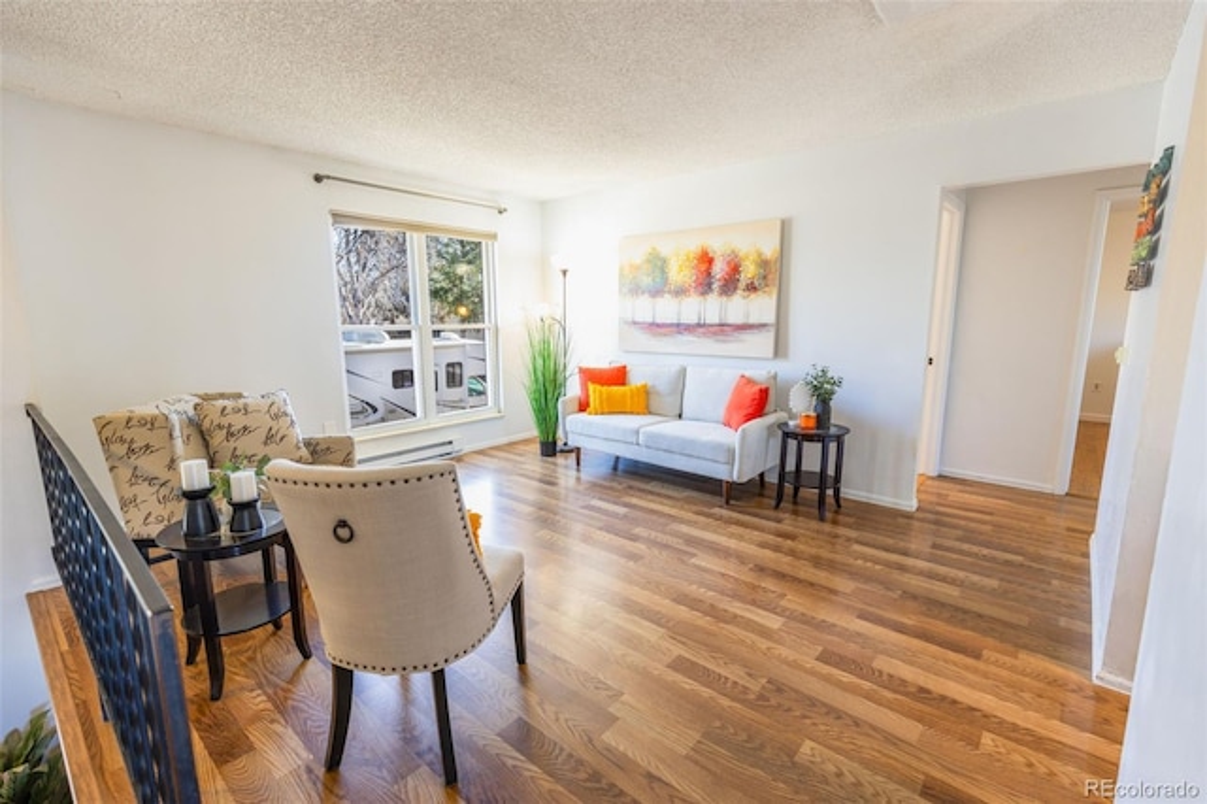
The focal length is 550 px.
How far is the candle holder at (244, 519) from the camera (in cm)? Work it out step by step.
Opposite edges: (246, 502), (246, 534)
Actual size ≈ 11.7 cm
Size in the image = 534 - 502 = 32 px
Distance = focal length * actual size / size in the image = 550 * 11.7 / 32 = 201.1 cm
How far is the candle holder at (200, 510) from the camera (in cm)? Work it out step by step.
Opposite edges: (200, 488), (200, 538)
Actual size ≈ 17.2 cm
Size in the image = 538 - 488 = 50 px
Distance = focal length * actual size / size in the image = 550 * 17.2 / 50 = 189.2 cm
